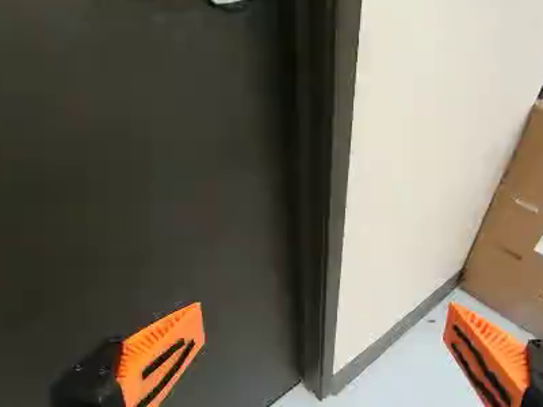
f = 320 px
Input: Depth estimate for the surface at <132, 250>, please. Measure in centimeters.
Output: 45.4
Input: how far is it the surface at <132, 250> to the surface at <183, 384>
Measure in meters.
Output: 0.336
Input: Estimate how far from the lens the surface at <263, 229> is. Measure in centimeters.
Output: 55.1
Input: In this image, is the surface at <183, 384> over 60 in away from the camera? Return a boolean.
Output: False
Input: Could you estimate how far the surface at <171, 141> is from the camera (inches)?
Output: 16.1
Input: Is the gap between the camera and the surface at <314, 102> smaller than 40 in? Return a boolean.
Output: True
